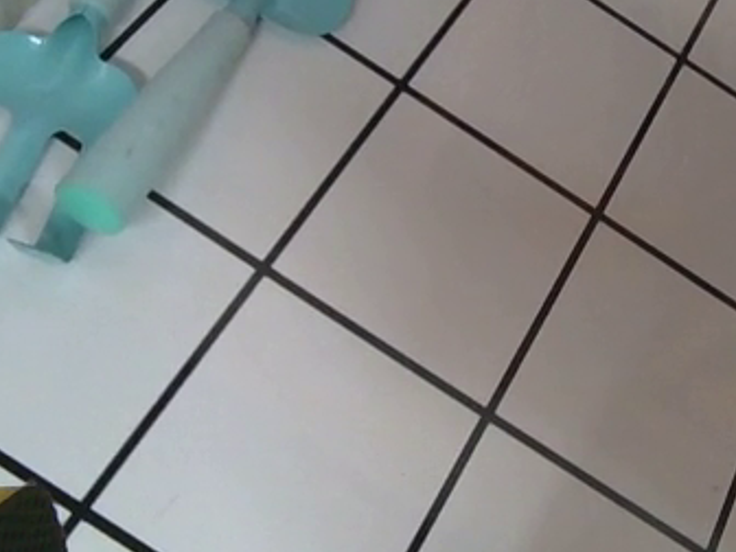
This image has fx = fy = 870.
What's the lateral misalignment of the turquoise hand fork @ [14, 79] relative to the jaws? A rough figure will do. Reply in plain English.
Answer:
Compared with the fingertips, the turquoise hand fork @ [14, 79] sits off to the side by 17 centimeters to the left.
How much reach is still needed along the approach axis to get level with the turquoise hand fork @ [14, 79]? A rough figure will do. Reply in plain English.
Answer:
Ignoring sideways offset, the turquoise hand fork @ [14, 79] is ahead of the fingertips along the gripper's axis by 23 centimeters.
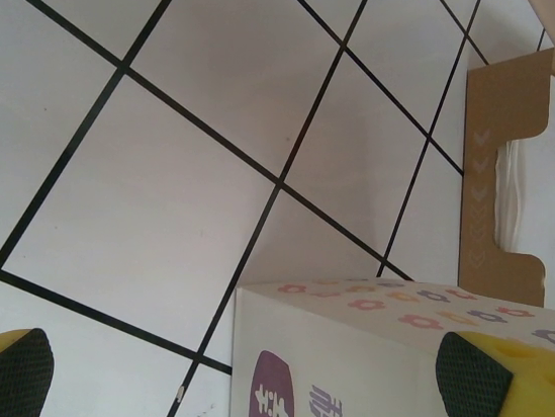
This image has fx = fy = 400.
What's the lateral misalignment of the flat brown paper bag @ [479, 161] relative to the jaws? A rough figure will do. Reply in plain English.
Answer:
Compared with the fingertips, the flat brown paper bag sits off to the side by 18 centimeters to the right.
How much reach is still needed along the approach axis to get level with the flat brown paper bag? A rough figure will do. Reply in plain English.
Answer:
Ignoring sideways offset, the flat brown paper bag is ahead of the fingertips along the gripper's axis by 22 centimeters.
